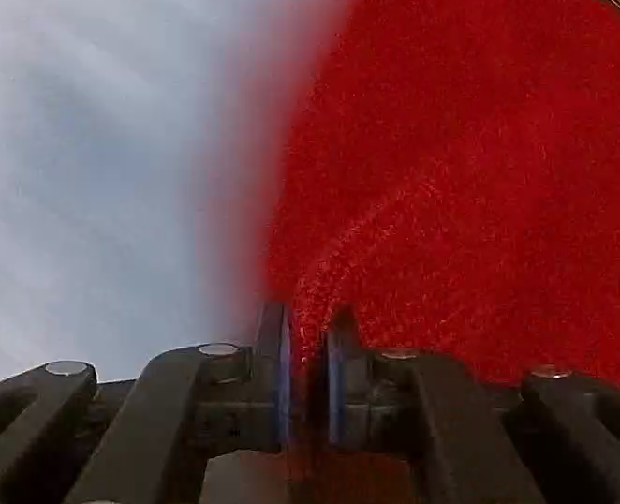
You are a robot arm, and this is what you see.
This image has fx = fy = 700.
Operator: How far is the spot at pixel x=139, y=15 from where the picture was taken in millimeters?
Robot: approx. 351 millimeters
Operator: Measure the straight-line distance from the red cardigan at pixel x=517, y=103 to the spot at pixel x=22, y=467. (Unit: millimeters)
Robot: approx. 285 millimeters
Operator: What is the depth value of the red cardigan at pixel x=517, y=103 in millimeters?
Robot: approx. 309 millimeters
